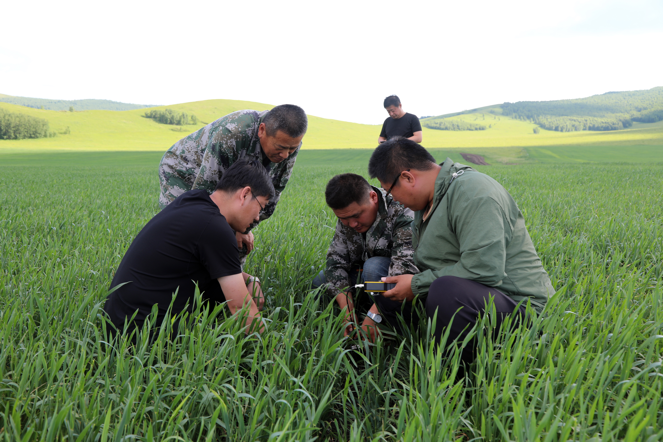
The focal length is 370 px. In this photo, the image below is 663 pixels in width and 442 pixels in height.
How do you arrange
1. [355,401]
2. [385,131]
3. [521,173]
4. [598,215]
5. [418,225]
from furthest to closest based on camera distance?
[521,173]
[385,131]
[598,215]
[418,225]
[355,401]

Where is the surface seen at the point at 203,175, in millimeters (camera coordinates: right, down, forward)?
(-1071, -378, 3084)

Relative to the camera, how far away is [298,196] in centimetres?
860

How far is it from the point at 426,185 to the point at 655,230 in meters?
3.81

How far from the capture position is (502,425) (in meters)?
1.27

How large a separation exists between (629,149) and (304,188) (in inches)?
1684

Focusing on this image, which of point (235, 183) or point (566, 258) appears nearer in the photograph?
point (235, 183)

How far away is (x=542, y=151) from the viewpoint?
3656 centimetres

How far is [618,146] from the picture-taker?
44.2 meters

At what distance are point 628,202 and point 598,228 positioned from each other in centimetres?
334

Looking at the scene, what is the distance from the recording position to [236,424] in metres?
1.63

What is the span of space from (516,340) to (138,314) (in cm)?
208

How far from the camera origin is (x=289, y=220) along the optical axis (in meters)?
4.86

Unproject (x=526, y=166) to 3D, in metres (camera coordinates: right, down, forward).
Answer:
(10.89, -3.07, 20.70)

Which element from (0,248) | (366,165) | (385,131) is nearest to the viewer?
(0,248)

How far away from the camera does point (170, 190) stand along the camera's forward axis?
11.5 feet

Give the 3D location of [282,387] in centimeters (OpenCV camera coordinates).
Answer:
(-24, 82, 182)

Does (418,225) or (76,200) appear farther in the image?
(76,200)

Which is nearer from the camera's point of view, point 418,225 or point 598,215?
point 418,225

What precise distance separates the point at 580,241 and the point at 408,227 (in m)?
2.39

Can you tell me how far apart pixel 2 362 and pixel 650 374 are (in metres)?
2.92

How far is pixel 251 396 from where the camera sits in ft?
4.99

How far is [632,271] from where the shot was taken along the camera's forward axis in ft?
11.2
